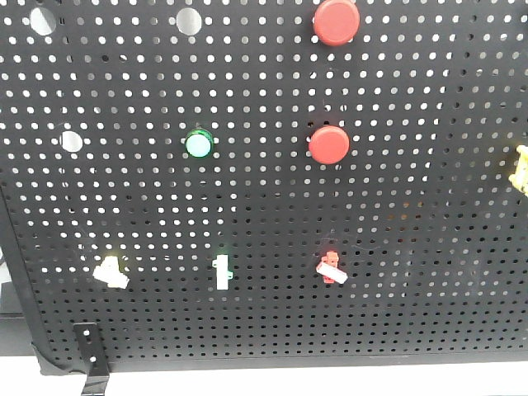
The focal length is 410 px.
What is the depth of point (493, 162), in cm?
43.3
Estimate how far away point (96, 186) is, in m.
0.43
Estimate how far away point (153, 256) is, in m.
0.47
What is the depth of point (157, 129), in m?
0.40
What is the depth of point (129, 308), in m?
0.51
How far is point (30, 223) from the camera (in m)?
0.45
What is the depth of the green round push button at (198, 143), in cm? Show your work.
Actual size ≈ 2.8 cm
Edges: (188, 153), (208, 133)
Size in the image = √((208 − 188)² + (153 − 133)²) = 28 px
Depth = focal length × actual size / size in the image = 410 × 2.8 / 28 = 41.0 cm
